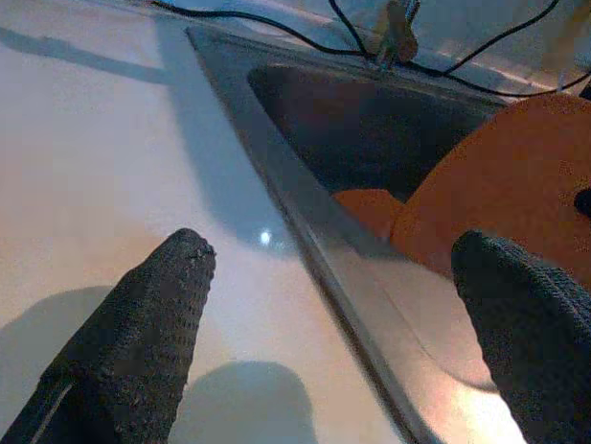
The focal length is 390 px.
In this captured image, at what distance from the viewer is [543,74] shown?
67.6cm

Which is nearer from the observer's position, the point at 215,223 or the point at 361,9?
the point at 215,223

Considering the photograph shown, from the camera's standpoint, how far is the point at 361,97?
0.46 meters

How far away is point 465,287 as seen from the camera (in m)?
0.10

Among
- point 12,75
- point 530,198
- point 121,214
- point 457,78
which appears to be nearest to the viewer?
point 121,214

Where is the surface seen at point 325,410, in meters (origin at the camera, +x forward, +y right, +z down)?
(0.114, 0.009, 0.056)

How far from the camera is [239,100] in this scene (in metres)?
0.28

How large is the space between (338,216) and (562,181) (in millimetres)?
160

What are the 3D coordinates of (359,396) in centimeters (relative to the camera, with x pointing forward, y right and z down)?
(12.1, 2.0, 5.5)

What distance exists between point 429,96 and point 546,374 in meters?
0.49

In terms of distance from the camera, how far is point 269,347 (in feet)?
0.41

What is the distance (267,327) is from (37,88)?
0.595 feet

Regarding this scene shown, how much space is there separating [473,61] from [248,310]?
2.081 ft

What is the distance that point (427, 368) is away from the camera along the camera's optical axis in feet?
0.43

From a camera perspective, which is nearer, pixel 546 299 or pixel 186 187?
pixel 546 299

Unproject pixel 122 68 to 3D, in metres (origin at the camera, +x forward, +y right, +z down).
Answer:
(0.261, -0.117, -0.103)

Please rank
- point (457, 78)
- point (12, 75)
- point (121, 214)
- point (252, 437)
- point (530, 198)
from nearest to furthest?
point (252, 437), point (121, 214), point (12, 75), point (530, 198), point (457, 78)

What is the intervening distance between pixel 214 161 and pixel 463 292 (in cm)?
14.5

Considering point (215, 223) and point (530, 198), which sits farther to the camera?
point (530, 198)

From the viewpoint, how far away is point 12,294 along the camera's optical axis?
11.1 cm

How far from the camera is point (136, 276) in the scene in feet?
0.24

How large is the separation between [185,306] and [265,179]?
0.13 m

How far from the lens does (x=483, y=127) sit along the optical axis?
0.28 meters
